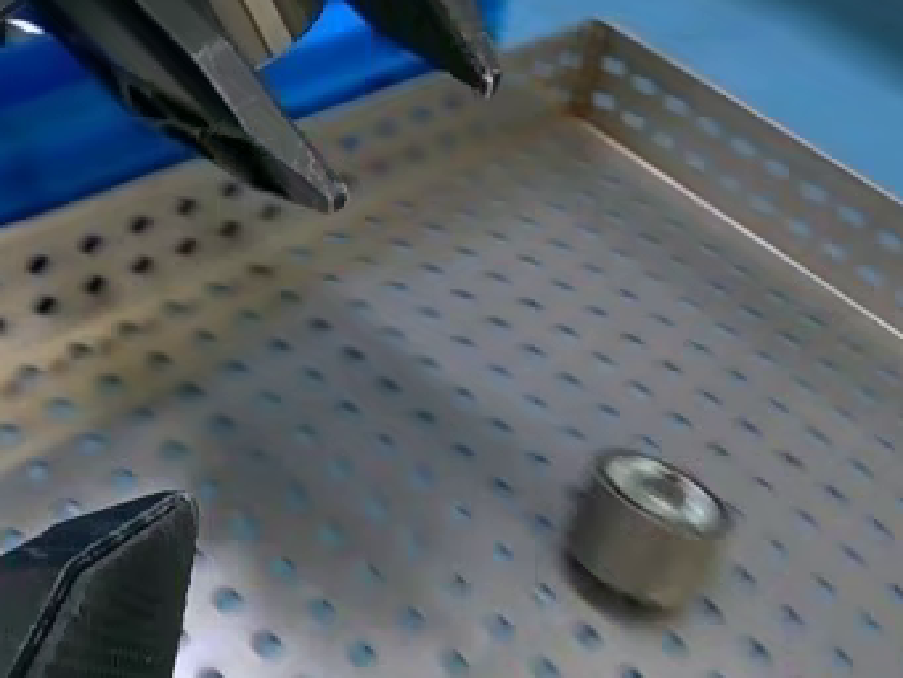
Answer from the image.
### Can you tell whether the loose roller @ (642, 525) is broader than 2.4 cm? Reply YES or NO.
YES.

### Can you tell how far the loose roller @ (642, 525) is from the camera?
24 cm.

